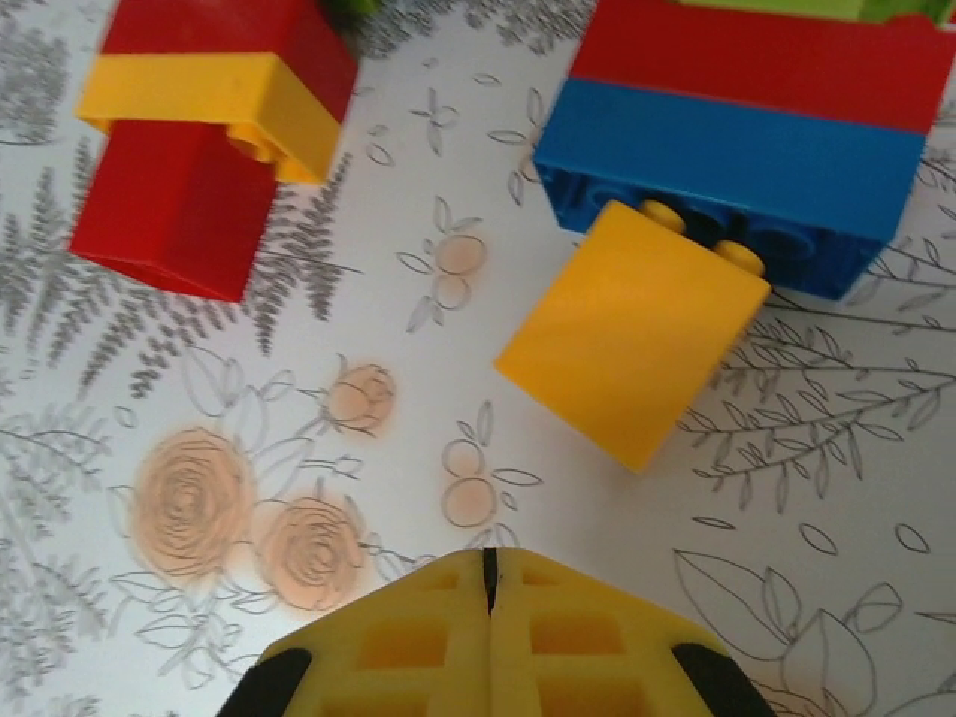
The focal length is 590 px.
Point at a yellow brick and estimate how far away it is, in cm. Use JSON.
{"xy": [247, 93], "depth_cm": 14.0}
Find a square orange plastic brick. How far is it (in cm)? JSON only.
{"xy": [646, 309], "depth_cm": 10.0}
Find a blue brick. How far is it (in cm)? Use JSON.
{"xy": [808, 190], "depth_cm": 9.6}
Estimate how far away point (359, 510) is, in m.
0.14
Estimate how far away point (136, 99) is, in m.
0.15
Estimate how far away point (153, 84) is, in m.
0.15
